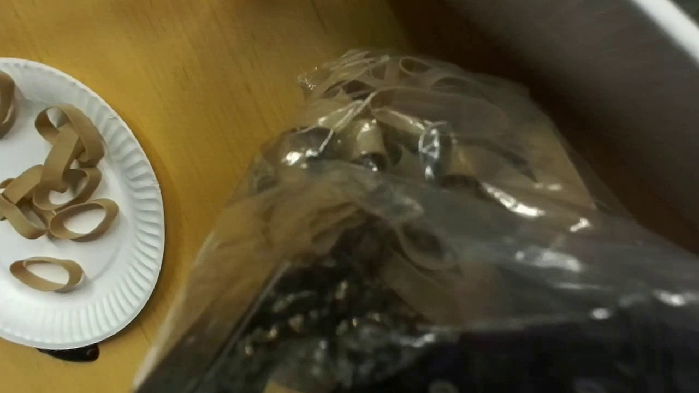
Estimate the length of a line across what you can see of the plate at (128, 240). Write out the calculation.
Physical span ~ 20.2 cm
Edges: (82, 83), (82, 347)
Span in the image = 347 - 83 = 264 px
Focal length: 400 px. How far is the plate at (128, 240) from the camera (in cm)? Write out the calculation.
Distance from the camera = focal length * physical span / span in the image = 400 * 20.2 / 264 = 30.6 cm
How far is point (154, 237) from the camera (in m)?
0.293
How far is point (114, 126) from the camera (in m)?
0.279
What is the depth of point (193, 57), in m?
0.272
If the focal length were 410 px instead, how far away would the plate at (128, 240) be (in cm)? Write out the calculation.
Distance from the camera = focal length * physical span / span in the image = 410 * 20.2 / 264 = 31.4 cm
